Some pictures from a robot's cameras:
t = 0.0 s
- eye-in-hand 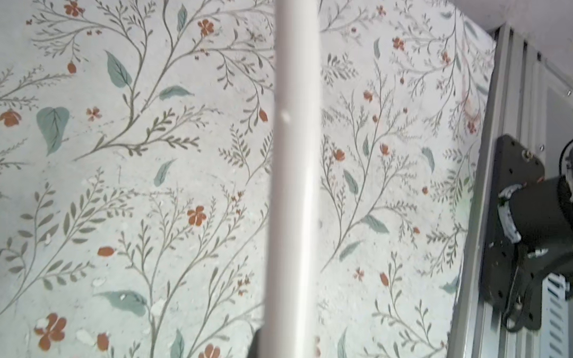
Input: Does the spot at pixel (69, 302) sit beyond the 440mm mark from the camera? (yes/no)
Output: No
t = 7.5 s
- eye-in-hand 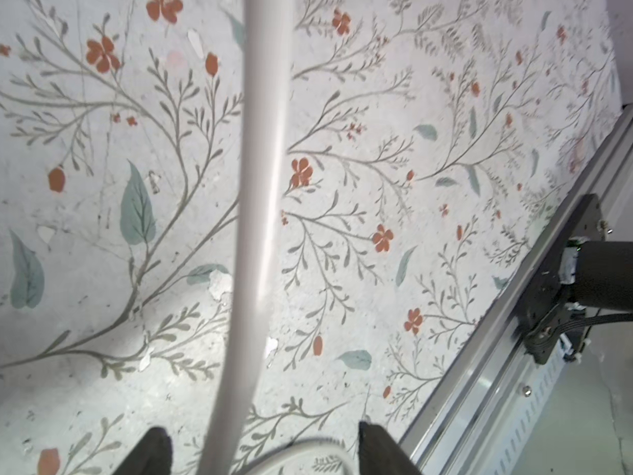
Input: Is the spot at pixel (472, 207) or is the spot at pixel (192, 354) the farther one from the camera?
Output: The spot at pixel (472, 207)
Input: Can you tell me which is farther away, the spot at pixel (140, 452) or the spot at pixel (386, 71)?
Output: The spot at pixel (386, 71)
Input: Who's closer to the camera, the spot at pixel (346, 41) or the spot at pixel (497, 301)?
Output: The spot at pixel (346, 41)
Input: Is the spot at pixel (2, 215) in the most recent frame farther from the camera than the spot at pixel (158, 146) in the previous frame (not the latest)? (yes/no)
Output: No
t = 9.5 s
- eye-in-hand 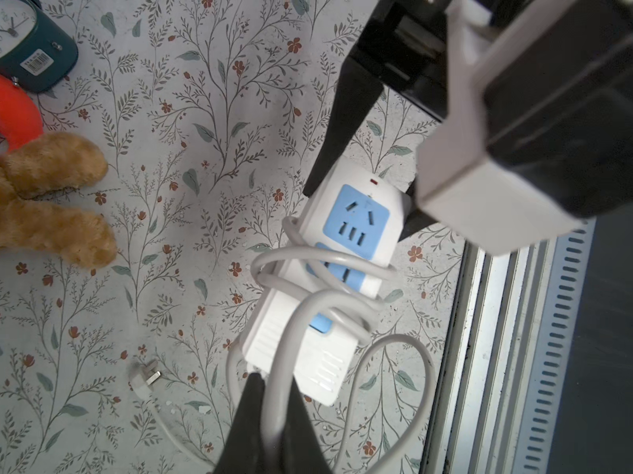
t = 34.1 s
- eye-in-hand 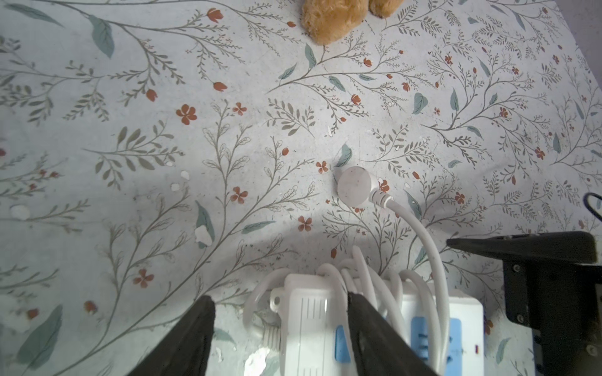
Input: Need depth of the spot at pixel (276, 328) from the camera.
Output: 156mm
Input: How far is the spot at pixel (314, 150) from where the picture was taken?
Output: 200mm
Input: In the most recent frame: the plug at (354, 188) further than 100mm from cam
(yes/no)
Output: Yes
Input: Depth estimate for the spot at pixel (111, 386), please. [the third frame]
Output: 322mm
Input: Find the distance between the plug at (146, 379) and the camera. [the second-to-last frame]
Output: 326mm
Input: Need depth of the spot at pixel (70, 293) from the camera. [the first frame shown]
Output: 222mm
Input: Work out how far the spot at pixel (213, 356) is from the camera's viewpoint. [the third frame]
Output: 333mm
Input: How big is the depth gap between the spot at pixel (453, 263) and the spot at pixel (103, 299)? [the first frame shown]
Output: 126mm
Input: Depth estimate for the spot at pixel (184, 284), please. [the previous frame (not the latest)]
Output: 327mm
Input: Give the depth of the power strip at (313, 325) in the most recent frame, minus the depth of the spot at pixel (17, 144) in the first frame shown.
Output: -103mm
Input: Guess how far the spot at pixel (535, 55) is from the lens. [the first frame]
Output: 549mm
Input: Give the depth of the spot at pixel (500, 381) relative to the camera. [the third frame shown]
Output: 364mm
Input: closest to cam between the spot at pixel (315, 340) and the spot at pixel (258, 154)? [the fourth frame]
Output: The spot at pixel (315, 340)
